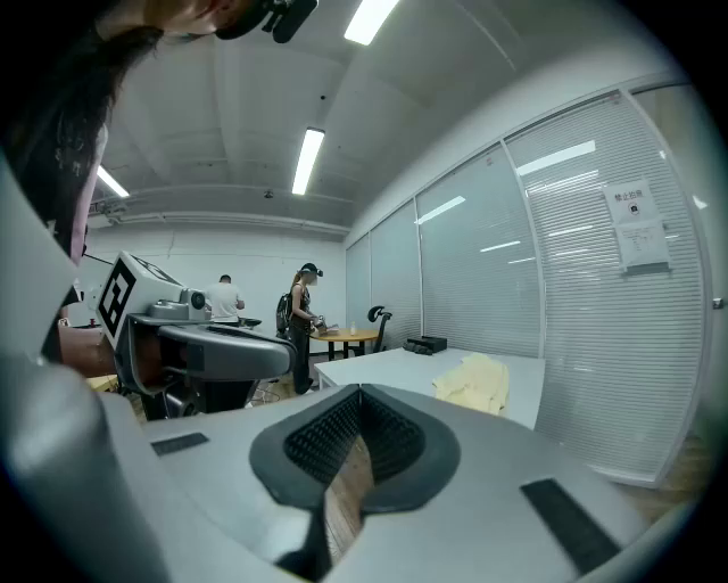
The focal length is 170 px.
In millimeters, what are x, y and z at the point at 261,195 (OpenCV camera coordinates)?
(-2207, -2123, 3056)

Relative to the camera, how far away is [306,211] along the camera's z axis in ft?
11.403

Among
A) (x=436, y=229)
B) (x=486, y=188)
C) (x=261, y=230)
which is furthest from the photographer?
(x=261, y=230)

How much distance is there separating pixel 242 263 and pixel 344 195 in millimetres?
2658

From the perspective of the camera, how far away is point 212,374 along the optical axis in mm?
85

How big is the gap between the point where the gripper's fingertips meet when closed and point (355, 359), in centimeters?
104.0

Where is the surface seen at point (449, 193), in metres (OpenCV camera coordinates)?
(0.827, -0.983, 1.424)

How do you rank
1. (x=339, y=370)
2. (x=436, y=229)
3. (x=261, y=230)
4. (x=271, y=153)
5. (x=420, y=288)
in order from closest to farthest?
(x=339, y=370) → (x=436, y=229) → (x=420, y=288) → (x=271, y=153) → (x=261, y=230)

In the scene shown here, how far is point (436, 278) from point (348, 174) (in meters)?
2.807

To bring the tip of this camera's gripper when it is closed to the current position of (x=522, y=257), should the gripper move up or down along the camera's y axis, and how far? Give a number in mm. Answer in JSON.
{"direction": "up", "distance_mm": 300}

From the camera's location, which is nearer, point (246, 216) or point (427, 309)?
point (427, 309)

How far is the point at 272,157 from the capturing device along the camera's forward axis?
2381 millimetres

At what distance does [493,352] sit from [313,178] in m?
3.950

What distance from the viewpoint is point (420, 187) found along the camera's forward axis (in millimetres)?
1752

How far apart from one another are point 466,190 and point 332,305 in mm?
3070

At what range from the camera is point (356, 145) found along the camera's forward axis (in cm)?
231.1

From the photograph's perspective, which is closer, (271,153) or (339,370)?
(339,370)

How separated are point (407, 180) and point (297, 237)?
8.502ft

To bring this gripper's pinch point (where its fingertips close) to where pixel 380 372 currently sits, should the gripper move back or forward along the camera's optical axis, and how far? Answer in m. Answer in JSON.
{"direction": "forward", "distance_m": 0.729}

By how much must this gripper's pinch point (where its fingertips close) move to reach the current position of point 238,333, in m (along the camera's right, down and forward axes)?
(-0.119, -0.015, 0.041)

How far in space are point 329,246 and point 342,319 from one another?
1.670m

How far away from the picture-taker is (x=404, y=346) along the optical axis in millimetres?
1290

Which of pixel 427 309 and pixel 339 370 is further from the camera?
pixel 427 309

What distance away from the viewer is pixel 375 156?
8.375 ft

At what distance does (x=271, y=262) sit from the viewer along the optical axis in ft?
10.713

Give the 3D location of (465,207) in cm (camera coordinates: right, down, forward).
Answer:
(88.7, -75.9, 128.5)

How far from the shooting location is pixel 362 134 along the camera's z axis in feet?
6.954
